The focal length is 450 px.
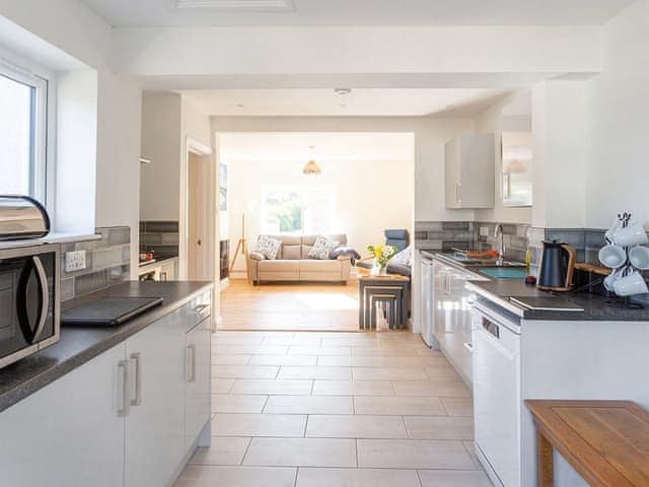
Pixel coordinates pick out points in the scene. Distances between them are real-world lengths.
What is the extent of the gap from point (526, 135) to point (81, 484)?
3.41m

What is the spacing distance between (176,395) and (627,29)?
2844mm

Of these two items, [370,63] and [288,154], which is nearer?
[370,63]

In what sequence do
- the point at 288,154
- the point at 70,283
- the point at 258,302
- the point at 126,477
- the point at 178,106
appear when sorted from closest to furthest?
the point at 126,477
the point at 70,283
the point at 178,106
the point at 258,302
the point at 288,154

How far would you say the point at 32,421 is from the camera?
3.49ft

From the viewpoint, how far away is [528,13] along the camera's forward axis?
2357mm

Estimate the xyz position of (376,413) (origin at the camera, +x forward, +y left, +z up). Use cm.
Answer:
(286, -33, -109)

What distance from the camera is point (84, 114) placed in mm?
2348

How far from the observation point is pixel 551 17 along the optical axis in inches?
94.7

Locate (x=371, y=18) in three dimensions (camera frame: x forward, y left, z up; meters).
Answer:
(2.43, -0.26, 1.22)

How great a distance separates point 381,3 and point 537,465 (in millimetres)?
2209

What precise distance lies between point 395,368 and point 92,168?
268 centimetres

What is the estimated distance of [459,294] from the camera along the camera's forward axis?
334 cm

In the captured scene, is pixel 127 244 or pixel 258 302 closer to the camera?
pixel 127 244

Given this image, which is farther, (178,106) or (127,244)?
(178,106)

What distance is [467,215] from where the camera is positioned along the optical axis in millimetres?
4855

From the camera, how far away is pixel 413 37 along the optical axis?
2.54 m

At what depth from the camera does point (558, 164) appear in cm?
271

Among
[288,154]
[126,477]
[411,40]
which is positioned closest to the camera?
[126,477]

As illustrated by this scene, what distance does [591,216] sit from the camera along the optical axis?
264 centimetres

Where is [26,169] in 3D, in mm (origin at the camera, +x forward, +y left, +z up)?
(2244, 1497, 370)

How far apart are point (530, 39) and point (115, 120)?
2406 millimetres

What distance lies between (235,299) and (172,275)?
2912 mm
